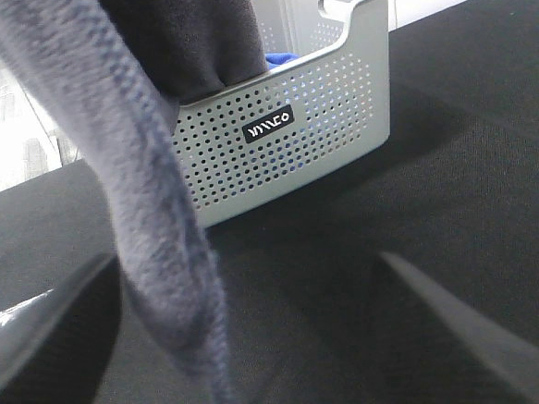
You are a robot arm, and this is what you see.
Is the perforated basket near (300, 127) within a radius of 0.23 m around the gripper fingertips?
No
